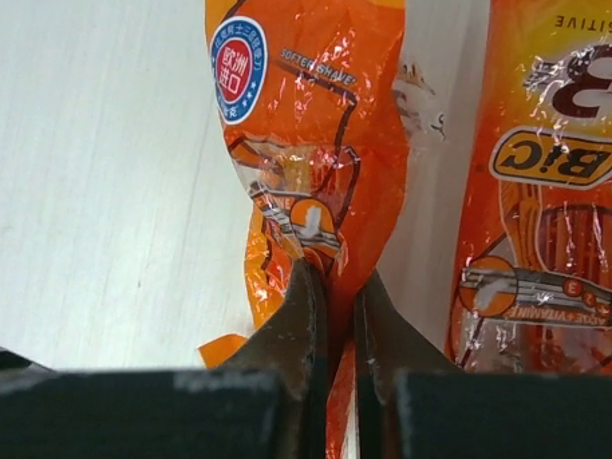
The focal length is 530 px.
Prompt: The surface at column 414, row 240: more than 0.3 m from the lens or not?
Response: Nope.

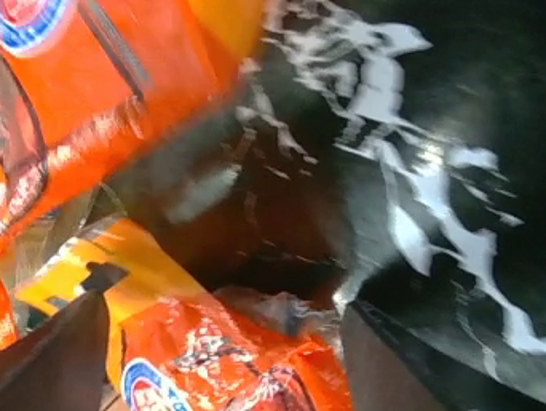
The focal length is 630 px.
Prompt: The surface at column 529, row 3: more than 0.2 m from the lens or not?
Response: Nope.

